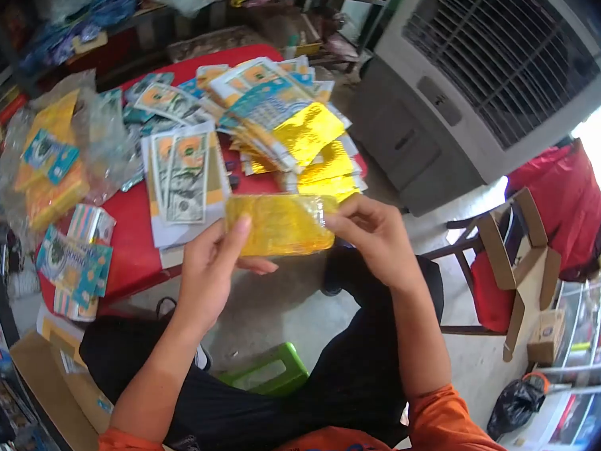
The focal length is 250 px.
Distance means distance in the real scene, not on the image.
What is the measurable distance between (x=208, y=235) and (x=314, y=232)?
11.8 cm

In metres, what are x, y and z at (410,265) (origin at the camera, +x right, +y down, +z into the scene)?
(0.129, 0.045, 0.265)

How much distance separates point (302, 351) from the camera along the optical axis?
0.751 m

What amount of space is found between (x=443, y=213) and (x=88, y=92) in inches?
55.28

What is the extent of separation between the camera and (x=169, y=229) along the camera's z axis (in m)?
0.299

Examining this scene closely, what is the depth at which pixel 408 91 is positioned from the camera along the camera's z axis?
0.641 m

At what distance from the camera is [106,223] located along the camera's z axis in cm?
25.5

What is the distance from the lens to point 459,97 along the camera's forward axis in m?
0.503

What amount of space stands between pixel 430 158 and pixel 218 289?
769 millimetres

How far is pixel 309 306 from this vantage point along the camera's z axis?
0.809m

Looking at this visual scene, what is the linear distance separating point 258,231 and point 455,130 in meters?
0.654

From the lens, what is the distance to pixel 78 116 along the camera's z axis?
26.8 centimetres

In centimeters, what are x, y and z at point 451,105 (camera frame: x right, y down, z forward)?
(43.6, -33.6, 53.6)

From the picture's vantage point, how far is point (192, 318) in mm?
220

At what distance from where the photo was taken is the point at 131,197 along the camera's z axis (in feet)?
1.043

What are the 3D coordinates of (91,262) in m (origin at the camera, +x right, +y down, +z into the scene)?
(-0.240, 0.042, 0.206)
